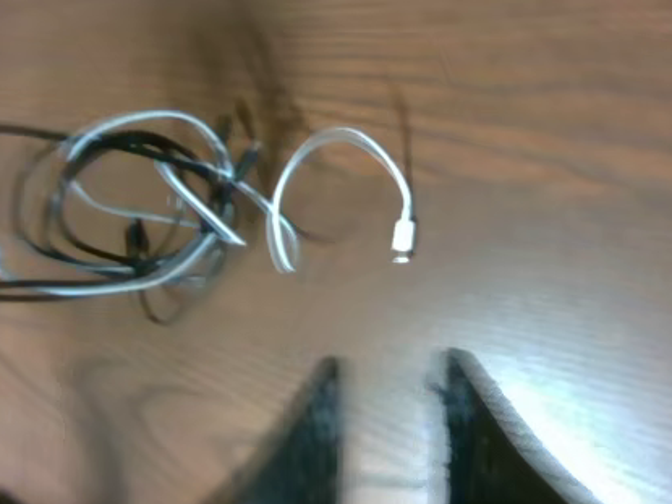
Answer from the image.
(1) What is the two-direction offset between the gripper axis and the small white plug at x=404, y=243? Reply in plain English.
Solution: You'd move 0.012 meters to the right and 0.075 meters down.
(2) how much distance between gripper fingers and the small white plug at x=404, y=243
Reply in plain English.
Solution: 0.224 meters away.
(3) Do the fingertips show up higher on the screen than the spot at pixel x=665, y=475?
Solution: Yes.
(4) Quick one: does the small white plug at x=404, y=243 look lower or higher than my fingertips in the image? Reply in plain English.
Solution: In the image, the small white plug at x=404, y=243 appears higher than the fingertips.
